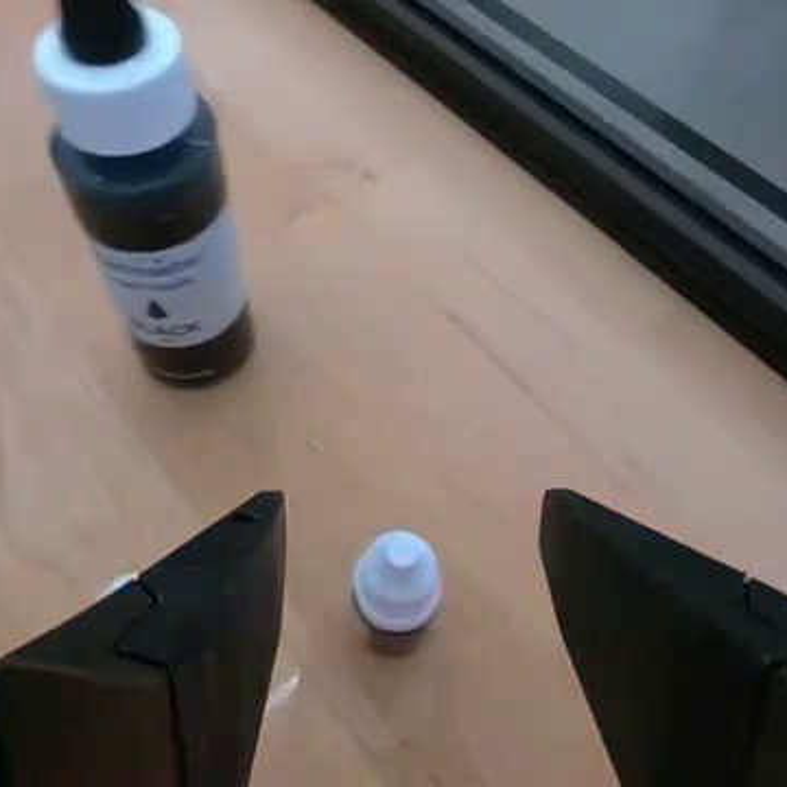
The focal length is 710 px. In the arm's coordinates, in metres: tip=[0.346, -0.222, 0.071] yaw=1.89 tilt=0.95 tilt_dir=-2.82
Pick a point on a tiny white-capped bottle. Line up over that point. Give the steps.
Tiny white-capped bottle: at (396, 584)
Spot straight below the gripper: (396, 624)
Error right in the image ≈ 0.000 m
Error up in the image ≈ 0.006 m
Image right, in the arm's axes = (cos(yaw), sin(yaw)) = (cos(1.89), sin(1.89)) = (-0.314, 0.949)
Image up, in the arm's axes = (-sin(yaw), cos(yaw)) = (-0.949, -0.314)
Move = error right × image right + error up × image up = 0.000 × (-0.314, 0.949) + 0.006 × (-0.949, -0.314) = (-0.006, -0.002) m
New position = tip + move = (0.346, -0.222) + (-0.006, -0.002) = (0.340, -0.224) m
Distance to move = √((-0.006)² + (-0.002)²) = 0.006 m
Lined up to begin with (within 0.02 m)? 0.006 < 0.02, so yes
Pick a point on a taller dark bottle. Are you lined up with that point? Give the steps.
Taller dark bottle: at (154, 215)
Spot straight below the gripper: (396, 624)
Error right in the image ≈ -0.049 m
Error up in the image ≈ 0.064 m
Image right, in the arm's axes = (cos(yaw), sin(yaw)) = (cos(1.89), sin(1.89)) = (-0.314, 0.949)
Image up, in the arm's axes = (-sin(yaw), cos(yaw)) = (-0.949, -0.314)
Move = error right × image right + error up × image up = -0.049 × (-0.314, 0.949) + 0.064 × (-0.949, -0.314) = (-0.045, -0.067) m
New position = tip + move = (0.346, -0.222) + (-0.045, -0.067) = (0.301, -0.289) m
Distance to move = √((-0.045)² + (-0.067)²) = 0.081 m
Lined up (within 0.02 m)? 0.081 ≥ 0.02, so no
